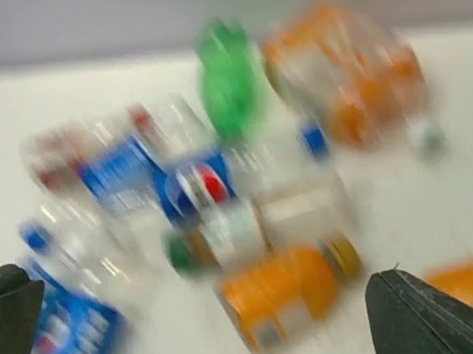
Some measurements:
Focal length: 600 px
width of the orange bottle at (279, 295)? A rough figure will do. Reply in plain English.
roughly 65 mm
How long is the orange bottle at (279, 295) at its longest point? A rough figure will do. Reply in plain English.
I'd guess 115 mm.
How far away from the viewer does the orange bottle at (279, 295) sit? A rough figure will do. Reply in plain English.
Approximately 469 mm.
